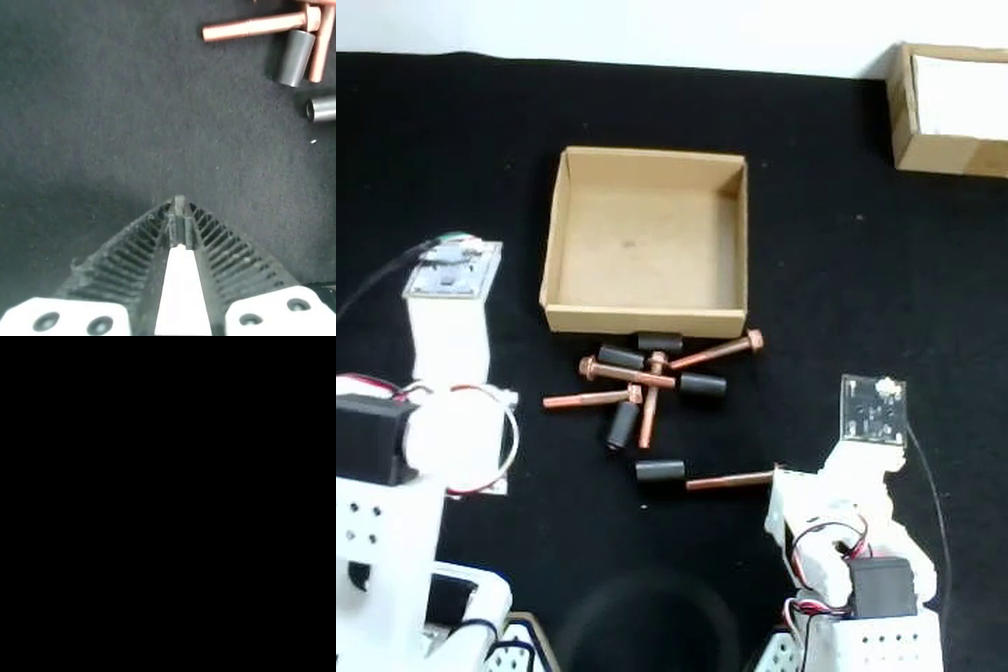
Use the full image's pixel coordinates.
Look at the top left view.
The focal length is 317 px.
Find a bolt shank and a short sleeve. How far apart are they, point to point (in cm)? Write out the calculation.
Bolt shank: at (322, 42), depth: about 21.4 cm
Short sleeve: at (296, 57), depth: about 21.3 cm
Gap across the image: about 2.0 cm
Depth gap = 21.4 - 21.3 = 0.1 cm
Total distance = sqrt(gap across the image^2 + depth gap^2) = sqrt(2.0^2 + 0.1^2) = 2.0 cm
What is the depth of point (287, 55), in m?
0.216
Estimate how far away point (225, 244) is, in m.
0.101
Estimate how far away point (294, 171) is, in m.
0.242
